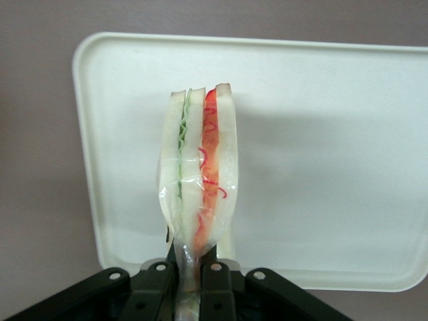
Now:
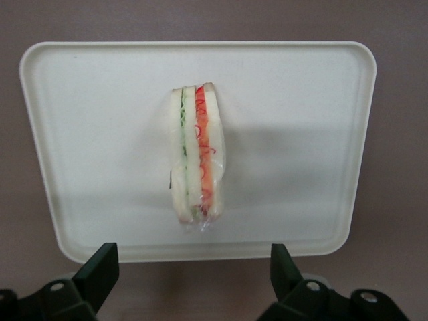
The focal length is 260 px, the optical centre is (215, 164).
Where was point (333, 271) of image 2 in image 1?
[399, 309]
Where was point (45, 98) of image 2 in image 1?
[98, 97]
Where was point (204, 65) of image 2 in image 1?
[288, 69]
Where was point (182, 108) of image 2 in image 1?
moved
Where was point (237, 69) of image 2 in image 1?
[326, 76]
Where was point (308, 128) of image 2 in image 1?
[399, 150]
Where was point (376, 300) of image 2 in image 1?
on the gripper
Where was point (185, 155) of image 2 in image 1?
moved
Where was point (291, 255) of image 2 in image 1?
[356, 289]
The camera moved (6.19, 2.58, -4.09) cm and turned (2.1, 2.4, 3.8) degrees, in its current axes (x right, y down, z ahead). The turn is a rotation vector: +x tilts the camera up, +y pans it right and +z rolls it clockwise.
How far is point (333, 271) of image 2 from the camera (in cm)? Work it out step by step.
Match in image 1: (399, 309)
Lens distortion: small
With the camera's turn undone = (399, 309) rotated by (-2.1, -2.4, -3.8) degrees = (396, 305)
Disparity in x = 396 − 333 = 63 px
Pixels from centre = 396 − 215 = 181 px
Depth = (focal length × move right − pixels from centre × move ahead) / disparity = (260 × 6.19 − 181 × (-4.09)) / 63 = (1609.4 − (-740.29)) / 63 = 2349.69 / 63 = 37.3 cm
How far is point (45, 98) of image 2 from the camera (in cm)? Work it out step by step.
Match in image 1: (98, 97)
Lens distortion: small
With the camera's turn undone = (98, 97) rotated by (-2.1, -2.4, -3.8) degrees = (82, 114)
Disparity in x = 82 − 45 = 37 px
Pixels from centre = 82 − 215 = -133 px
Depth = (focal length × move right − pixels from centre × move ahead) / disparity = (260 × 6.19 − (-133) × (-4.09)) / 37 = (1609.4 − 543.97) / 37 = 1065.43 / 37 = 28.8 cm
